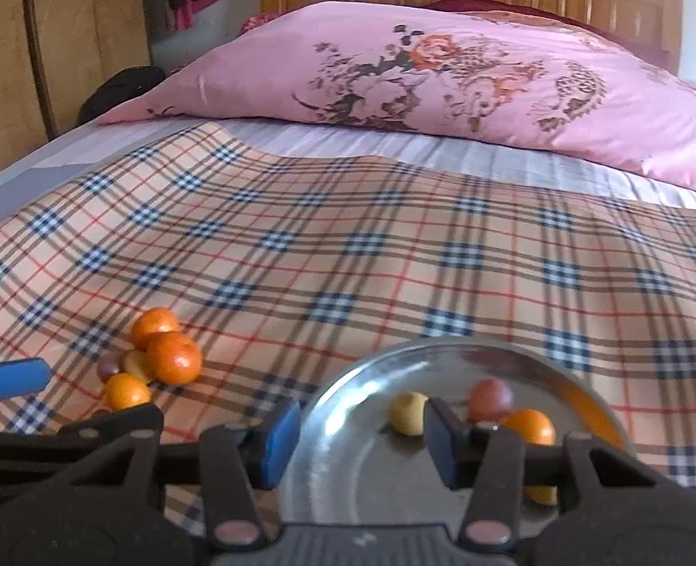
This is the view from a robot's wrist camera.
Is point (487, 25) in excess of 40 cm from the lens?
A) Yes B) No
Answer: A)
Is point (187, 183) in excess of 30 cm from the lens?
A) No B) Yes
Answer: B)
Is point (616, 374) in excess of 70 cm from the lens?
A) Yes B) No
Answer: B)
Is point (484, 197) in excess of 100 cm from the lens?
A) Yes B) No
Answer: B)
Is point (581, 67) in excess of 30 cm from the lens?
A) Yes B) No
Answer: A)
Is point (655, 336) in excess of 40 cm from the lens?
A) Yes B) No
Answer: B)
